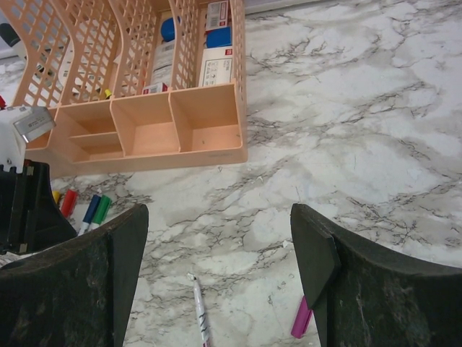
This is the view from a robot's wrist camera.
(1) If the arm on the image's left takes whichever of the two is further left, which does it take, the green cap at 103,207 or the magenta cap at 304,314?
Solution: The green cap
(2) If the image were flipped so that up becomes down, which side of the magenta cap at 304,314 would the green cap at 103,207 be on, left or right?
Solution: Left
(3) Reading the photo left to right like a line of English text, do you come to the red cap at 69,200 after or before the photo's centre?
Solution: Before
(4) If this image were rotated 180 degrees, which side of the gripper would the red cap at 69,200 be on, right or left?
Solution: Right
